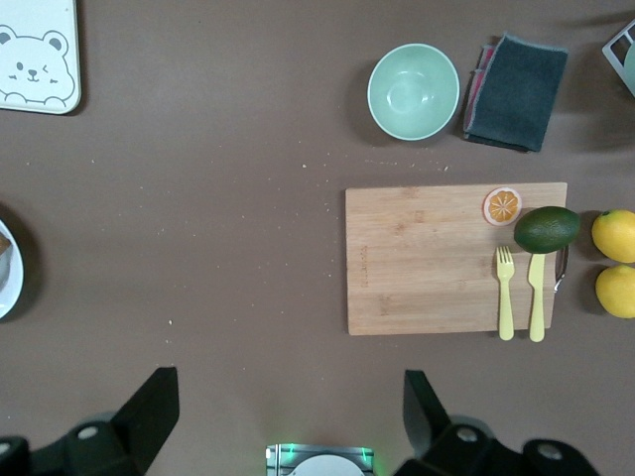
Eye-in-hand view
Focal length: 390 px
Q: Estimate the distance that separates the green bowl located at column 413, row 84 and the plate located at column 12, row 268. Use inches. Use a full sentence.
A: The real-world distance between the green bowl located at column 413, row 84 and the plate located at column 12, row 268 is approximately 26.0 inches.
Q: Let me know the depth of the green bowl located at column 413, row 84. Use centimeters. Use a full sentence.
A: The green bowl located at column 413, row 84 appears at a camera distance of 52.8 centimeters.
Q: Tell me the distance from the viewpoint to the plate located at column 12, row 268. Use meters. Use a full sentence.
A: The plate located at column 12, row 268 is at a depth of 0.589 meters.
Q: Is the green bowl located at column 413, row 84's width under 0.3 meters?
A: yes
